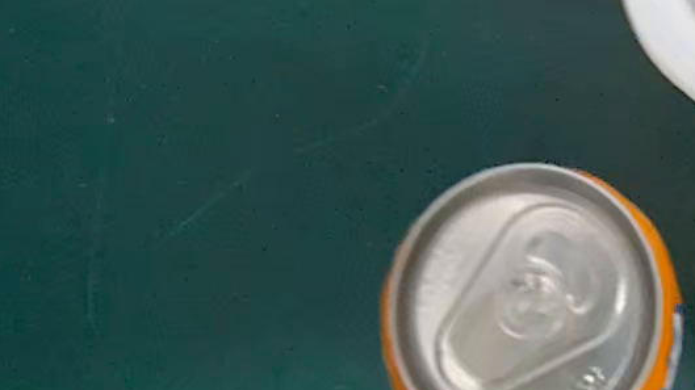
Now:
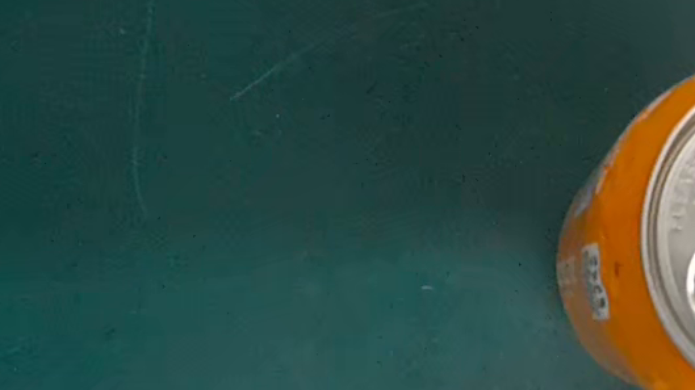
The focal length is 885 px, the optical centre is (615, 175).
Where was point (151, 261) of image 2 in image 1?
[102, 380]
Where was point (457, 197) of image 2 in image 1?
[362, 305]
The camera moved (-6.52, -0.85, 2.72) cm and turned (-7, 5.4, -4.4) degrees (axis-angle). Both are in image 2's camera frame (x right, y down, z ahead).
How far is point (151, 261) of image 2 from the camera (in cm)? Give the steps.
Same point in image 1: (102, 380)
Lens distortion: small, but non-square pixels can throw off triangulation
Depth by eye ≈ 24.0 cm
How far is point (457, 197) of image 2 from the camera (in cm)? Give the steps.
Same point in image 1: (362, 305)
Lens distortion: small, but non-square pixels can throw off triangulation
Depth by eye ≈ 25.2 cm
